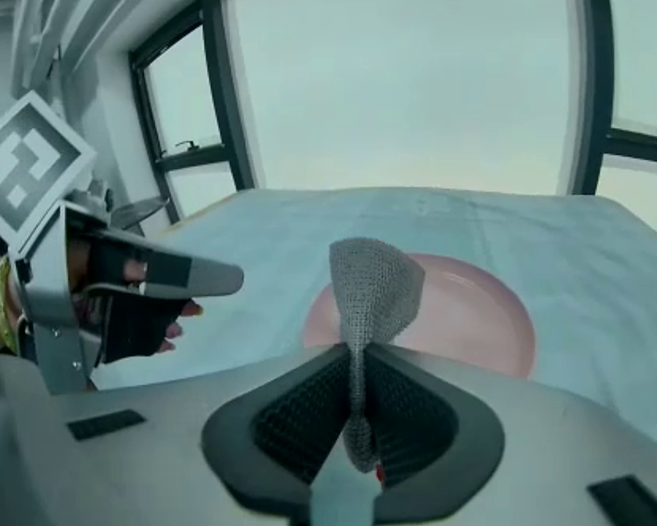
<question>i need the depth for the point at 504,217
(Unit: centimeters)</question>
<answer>~43.9 centimetres</answer>
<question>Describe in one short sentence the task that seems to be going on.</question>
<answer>A gripper is holding a grey cloth near a pink plate, perhaps to wipe it.</answer>
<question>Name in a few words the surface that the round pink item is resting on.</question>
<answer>A table with a light blue covering</answer>
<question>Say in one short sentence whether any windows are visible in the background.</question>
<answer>Yes, there are dark-framed windows in the background.</answer>
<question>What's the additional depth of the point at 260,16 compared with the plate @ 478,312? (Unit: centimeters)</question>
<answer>~52.6 centimetres</answer>
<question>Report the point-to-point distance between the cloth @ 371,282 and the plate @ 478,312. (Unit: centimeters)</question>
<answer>~22.5 centimetres</answer>
